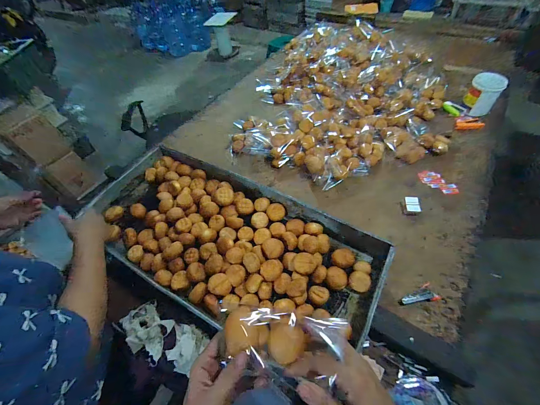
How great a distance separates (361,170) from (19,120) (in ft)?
6.646

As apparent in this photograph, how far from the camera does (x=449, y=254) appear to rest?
2.374ft

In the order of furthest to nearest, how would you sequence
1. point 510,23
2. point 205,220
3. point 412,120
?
point 510,23 > point 412,120 > point 205,220

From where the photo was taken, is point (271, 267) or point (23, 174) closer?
point (271, 267)

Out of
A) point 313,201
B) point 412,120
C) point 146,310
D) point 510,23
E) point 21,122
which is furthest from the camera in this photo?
point 21,122

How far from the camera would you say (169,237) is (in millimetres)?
728

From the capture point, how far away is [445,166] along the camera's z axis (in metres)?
0.930

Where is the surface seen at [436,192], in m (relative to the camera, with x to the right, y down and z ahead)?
(0.554, -0.035, 0.851)

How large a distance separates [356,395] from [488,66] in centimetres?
191.5

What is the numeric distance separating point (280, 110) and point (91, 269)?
897mm

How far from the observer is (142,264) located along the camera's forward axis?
27.30 inches

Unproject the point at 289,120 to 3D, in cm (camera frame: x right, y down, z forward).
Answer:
(8.4, -35.3, 110.4)

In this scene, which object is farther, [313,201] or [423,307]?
[313,201]

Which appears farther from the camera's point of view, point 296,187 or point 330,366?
point 296,187

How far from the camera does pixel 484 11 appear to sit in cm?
135.4

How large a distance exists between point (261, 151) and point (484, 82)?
889mm

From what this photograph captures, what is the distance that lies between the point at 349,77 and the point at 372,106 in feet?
0.539

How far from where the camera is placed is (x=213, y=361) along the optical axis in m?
0.349

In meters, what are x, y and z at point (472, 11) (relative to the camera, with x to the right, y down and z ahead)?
(1.093, -1.031, 1.381)

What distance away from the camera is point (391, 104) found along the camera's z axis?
1021mm

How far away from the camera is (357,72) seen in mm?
1115

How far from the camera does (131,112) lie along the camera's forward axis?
1656 mm

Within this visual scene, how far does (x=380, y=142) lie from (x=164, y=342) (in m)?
0.924
